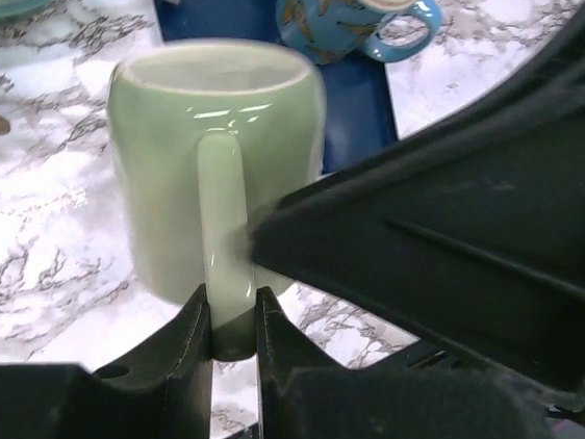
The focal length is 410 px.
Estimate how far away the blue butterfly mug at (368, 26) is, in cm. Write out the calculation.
True size: about 13.7 cm
Opposite edges: (278, 26), (439, 26)
Apparent size = 439 - 278 = 161 px
Depth = focal length * true size / apparent size = 410 * 13.7 / 161 = 34.9 cm
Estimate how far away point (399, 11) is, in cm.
29.8
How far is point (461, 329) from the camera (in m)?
0.10
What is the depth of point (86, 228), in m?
0.34
